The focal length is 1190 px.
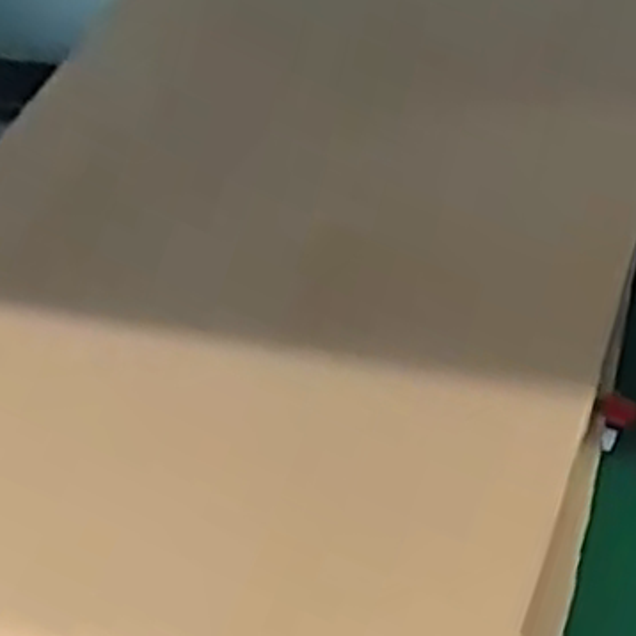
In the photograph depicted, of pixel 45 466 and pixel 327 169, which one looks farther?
pixel 327 169

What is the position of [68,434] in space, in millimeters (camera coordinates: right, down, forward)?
(-101, 47, 502)

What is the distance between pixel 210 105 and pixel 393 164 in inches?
3.45

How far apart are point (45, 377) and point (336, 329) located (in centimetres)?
12.7

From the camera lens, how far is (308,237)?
54.4cm

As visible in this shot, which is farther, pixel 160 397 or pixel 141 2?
pixel 141 2

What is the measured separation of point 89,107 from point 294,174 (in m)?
0.095

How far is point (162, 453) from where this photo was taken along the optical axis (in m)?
0.517

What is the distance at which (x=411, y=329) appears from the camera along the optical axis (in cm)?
54.5

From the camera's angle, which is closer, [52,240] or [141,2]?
[52,240]

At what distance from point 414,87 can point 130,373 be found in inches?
7.31

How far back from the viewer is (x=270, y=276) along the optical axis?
53.6 cm

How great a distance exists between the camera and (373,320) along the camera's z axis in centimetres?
54.4

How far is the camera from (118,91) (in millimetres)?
546

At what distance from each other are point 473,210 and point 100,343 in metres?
0.180

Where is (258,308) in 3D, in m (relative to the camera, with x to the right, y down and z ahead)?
(-0.026, -0.005, 0.533)

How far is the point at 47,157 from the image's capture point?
1.732 ft

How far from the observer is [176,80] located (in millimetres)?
545

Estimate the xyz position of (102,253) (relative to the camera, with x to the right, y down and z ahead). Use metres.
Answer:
(-0.090, -0.028, 0.513)

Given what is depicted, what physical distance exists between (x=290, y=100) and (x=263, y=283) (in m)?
0.087

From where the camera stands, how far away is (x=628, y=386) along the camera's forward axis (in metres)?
0.764
